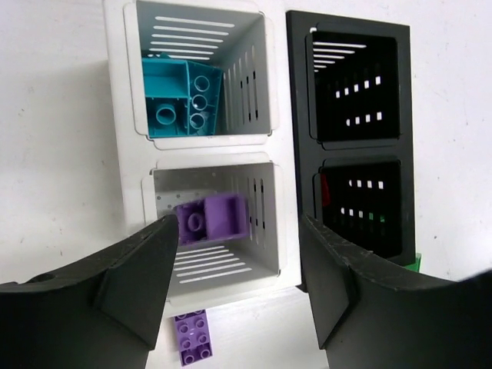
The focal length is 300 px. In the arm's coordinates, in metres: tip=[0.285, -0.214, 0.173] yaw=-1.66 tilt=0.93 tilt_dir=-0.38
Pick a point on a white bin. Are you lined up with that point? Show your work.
White bin: pixel (248, 157)
Where the gripper would land if lowered vertically: (198, 208)
Offset right in the image ≈ 0.019 m
Offset up in the image ≈ 0.035 m
Image right, in the arm's axes = (cos(yaw), sin(yaw)) = (cos(-1.66), sin(-1.66)) = (-0.089, -0.996)
Image up, in the arm's axes = (-sin(yaw), cos(yaw)) = (0.996, -0.089)
Move = offset right · image right + offset up · image up = 0.019 · (-0.089, -0.996) + 0.035 · (0.996, -0.089) = (0.033, -0.022) m
Target = tip + move = (0.285, -0.214) + (0.033, -0.022) = (0.318, -0.236) m
Distance to move = √(0.033² + (-0.022)²) = 0.040 m
Lined up (within 0.02 m)? 0.040 ≥ 0.02, so no
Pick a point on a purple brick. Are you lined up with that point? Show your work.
Purple brick: pixel (192, 326)
Where the gripper would land if lowered vertically: (198, 208)
Offset right in the image ≈ 0.006 m
Offset up in the image ≈ -0.120 m
Image right, in the arm's axes = (cos(yaw), sin(yaw)) = (cos(-1.66), sin(-1.66)) = (-0.089, -0.996)
Image up, in the arm's axes = (-sin(yaw), cos(yaw)) = (0.996, -0.089)
Move = offset right · image right + offset up · image up = 0.006 · (-0.089, -0.996) + (-0.120) · (0.996, -0.089) = (-0.120, 0.005) m
Target = tip + move = (0.285, -0.214) + (-0.120, 0.005) = (0.165, -0.209) m
Distance to move = √((-0.120)² + 0.005²) = 0.120 m
Lined up (within 0.02 m)? 0.120 ≥ 0.02, so no
